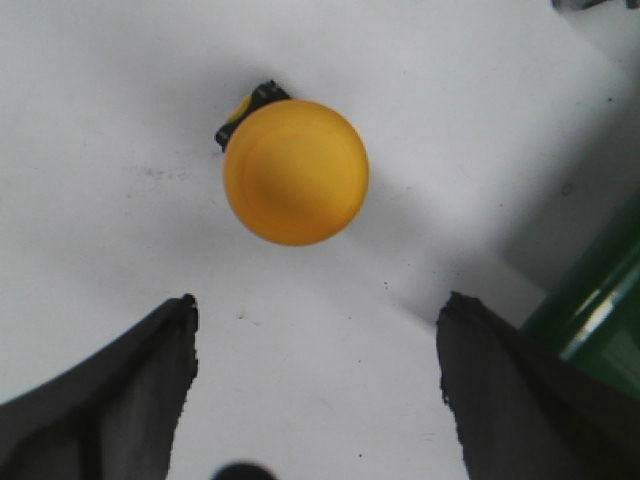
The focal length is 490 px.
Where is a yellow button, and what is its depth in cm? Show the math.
Location: (295, 173)
Endpoints: (243, 224), (338, 113)
Size in pixels = sqrt((338 - 243)^2 + (224 - 113)^2) = 146 px
True size: about 3.8 cm
Depth = focal length * true size / size in pixels = 490 * 3.8 / 146 = 12.8 cm
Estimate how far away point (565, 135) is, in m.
0.214
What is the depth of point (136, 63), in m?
0.182
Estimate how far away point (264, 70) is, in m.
0.189
